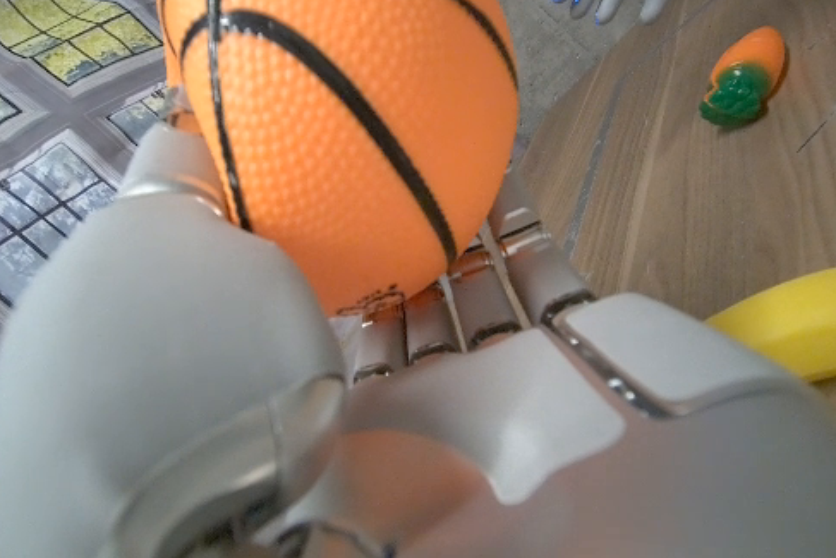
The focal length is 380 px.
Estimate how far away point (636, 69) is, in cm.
56.2
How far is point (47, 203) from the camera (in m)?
0.46
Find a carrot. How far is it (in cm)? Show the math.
Pixel: (747, 72)
Opposite edges: (718, 124), (772, 28)
Size in the image = √((772 − 718)² + (124 − 28)²) = 110 px
True size ≈ 8.1 cm
Depth = focal length × true size ÷ size in the image = 380 × 8.1 ÷ 110 = 28.0 cm
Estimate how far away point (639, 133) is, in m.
0.43
